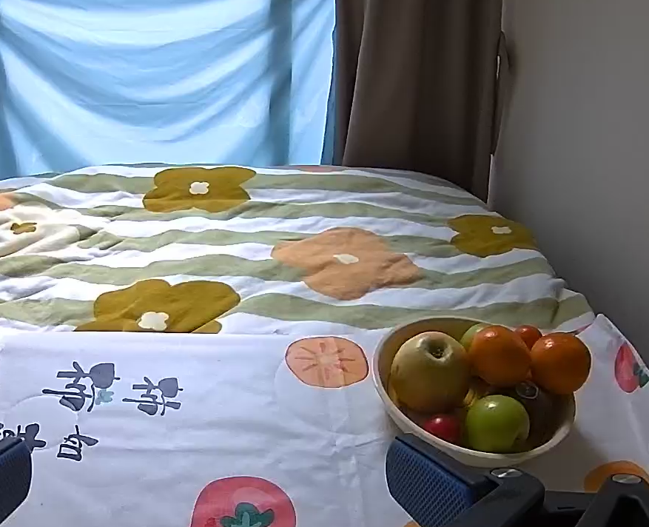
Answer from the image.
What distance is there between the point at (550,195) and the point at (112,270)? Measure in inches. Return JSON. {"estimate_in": 43.9}
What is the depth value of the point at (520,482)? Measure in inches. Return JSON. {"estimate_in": 3.9}
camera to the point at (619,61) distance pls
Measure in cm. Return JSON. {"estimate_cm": 106.8}
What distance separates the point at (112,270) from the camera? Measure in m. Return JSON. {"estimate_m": 1.014}
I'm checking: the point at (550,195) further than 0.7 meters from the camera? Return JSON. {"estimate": true}
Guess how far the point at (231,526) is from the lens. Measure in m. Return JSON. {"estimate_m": 0.356}
